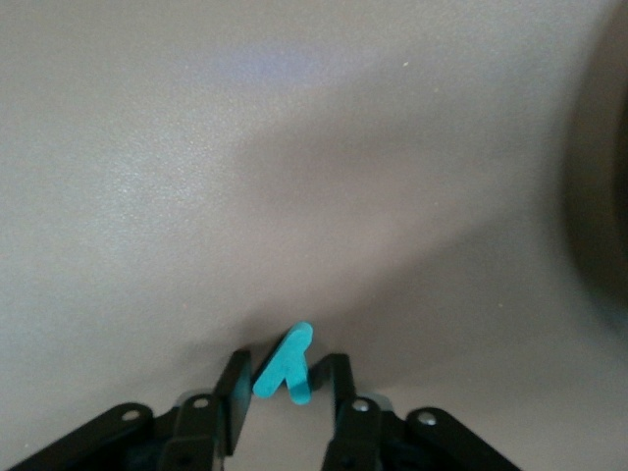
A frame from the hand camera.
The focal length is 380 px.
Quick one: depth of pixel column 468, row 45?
It's about 13.1 cm away.
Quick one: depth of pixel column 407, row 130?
It's about 13.7 cm away.
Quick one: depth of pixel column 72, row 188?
It's about 14.4 cm away.
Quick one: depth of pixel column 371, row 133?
It's about 13.8 cm away.
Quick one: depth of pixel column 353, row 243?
It's about 14.6 cm away.
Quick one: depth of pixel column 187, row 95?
It's about 13.6 cm away.
